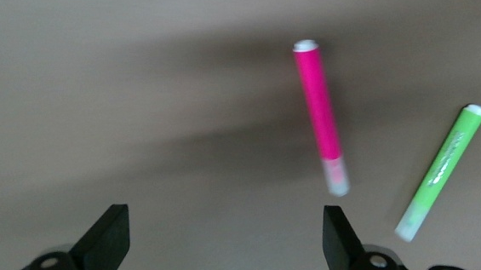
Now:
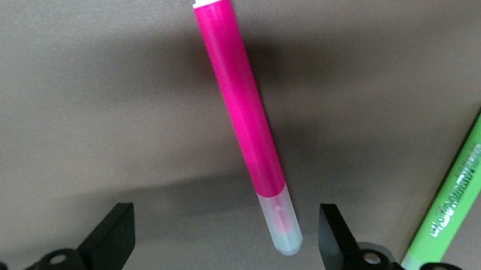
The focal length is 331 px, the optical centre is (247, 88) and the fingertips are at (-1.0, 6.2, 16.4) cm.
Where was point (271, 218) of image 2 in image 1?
[330, 173]
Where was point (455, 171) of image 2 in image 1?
[444, 148]
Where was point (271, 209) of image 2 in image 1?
[330, 167]
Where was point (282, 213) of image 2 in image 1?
[338, 170]
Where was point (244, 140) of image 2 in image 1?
[318, 126]
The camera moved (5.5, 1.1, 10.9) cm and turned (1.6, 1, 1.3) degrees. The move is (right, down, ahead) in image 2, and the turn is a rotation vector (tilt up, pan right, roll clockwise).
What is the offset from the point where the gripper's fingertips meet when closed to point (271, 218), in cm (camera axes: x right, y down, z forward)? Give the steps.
In image 1: (330, 173)
Lens distortion: small
Corrected for the turn = (330, 173) rotated by (-1.6, -1, -1.3) degrees = (326, 181)
Shift in x = 326 - 271 = 55 px
Pixels from centre = 326 - 247 = 79 px
Depth = (focal length * move right - pixels from centre * move ahead) / shift = (331 * 5.5 - 79 * 10.9) / 55 = (1820.5 - 861.1) / 55 = 959.4 / 55 = 17.4 cm
Right of the camera = (x - centre x) * depth / focal length = (271 - 247) * 17.4 / 331 = 1.3 cm
Down from the camera = (y - centre y) * depth / focal length = (218 - 88) * 17.4 / 331 = 6.8 cm
From the fingertips = (right, down, depth) - fingertips = (1.3, 6.8, 17.4) - (-1.0, 6.2, 16.4) = (2.3, 0.6, 1.0) cm
Is that point where the fingertips would close? maybe
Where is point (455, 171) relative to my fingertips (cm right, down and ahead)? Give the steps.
In image 1: (444, 148)
Lens distortion: small, but the parallax is too slight for a reliable depth
Estimated depth: about 17.4 cm
Right of the camera = (x - centre x) * depth / focal length = (455 - 247) * 17.4 / 331 = 10.9 cm
Down from the camera = (y - centre y) * depth / focal length = (171 - 88) * 17.4 / 331 = 4.4 cm
From the fingertips = (right, down, depth) - fingertips = (10.9, 4.4, 17.4) - (-1.0, 6.2, 16.4) = (11.9, -1.8, 1.0) cm
Is that point where the fingertips would close? no
